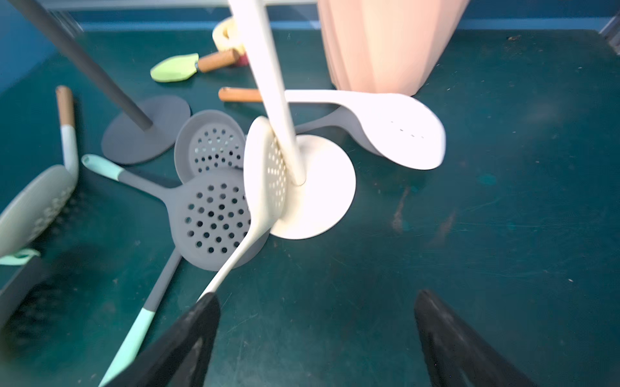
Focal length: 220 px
Am I to the right of the cream skimmer seen at (267, 173), meaning I should slide left? (yes/no)
=> Yes.
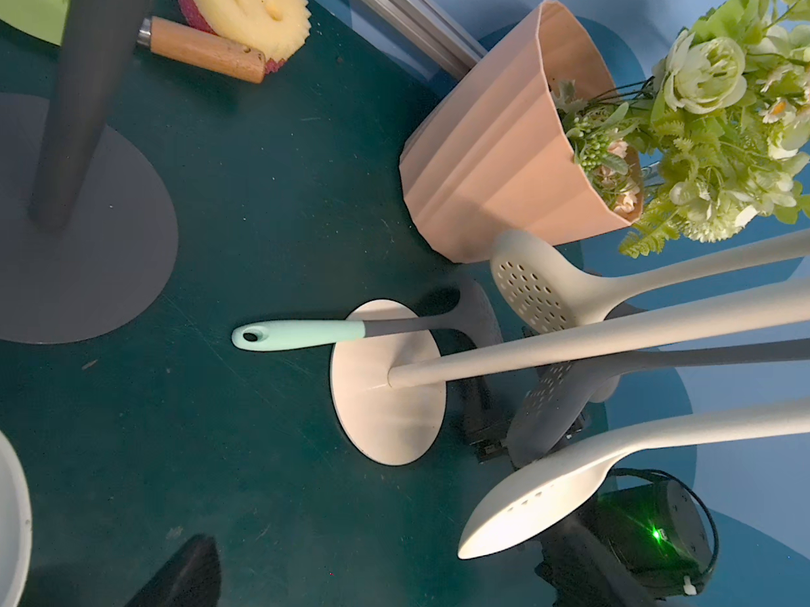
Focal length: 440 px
Am I to the right of the pale skimmer seen at (530, 283), meaning I should slide left? (yes/no)
=> No.
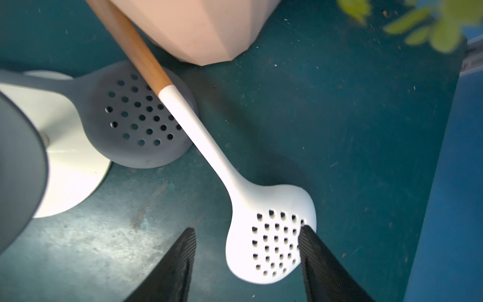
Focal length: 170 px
Am I to the right of the white skimmer seen at (206, 146), meaning I should slide left? (yes/no)
=> Yes.
